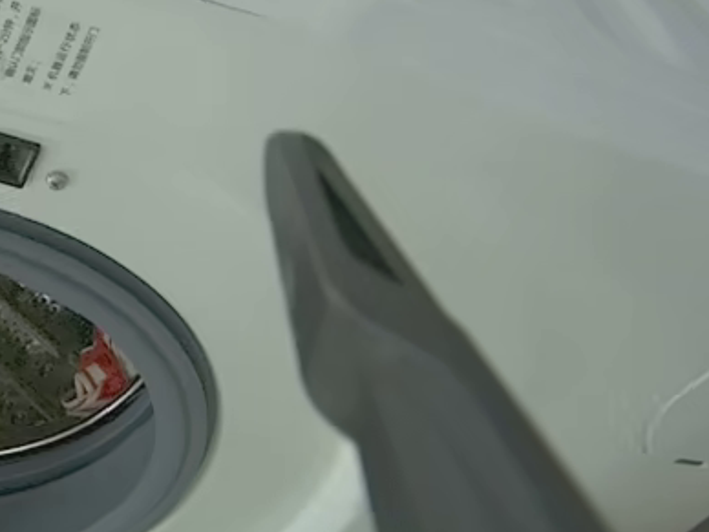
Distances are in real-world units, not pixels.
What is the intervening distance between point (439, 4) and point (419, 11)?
22 millimetres

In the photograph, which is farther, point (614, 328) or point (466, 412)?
point (614, 328)

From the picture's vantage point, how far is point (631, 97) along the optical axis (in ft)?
1.342

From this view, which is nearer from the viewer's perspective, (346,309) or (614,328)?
(346,309)

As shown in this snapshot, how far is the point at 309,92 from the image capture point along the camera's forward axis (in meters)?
0.318

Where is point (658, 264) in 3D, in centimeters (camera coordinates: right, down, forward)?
(12.1, -0.4, 43.0)

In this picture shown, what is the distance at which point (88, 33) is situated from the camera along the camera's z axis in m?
0.276

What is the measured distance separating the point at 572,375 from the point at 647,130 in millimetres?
133

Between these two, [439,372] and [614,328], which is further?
[614,328]

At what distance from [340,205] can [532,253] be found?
31.1 cm

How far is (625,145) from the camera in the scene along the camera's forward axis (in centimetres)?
37.7

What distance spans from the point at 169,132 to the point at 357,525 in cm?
29.5

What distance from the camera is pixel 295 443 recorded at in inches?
20.11

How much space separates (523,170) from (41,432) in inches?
16.68

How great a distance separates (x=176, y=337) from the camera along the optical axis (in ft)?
1.408

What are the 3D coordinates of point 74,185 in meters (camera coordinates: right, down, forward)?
(-0.109, -0.030, 0.346)

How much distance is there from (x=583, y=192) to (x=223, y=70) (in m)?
0.158

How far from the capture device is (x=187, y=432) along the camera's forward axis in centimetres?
47.9

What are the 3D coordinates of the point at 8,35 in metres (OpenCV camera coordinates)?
(-0.108, -0.073, 0.268)

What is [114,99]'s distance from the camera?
29.7cm

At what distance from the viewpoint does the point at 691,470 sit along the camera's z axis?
0.565 metres
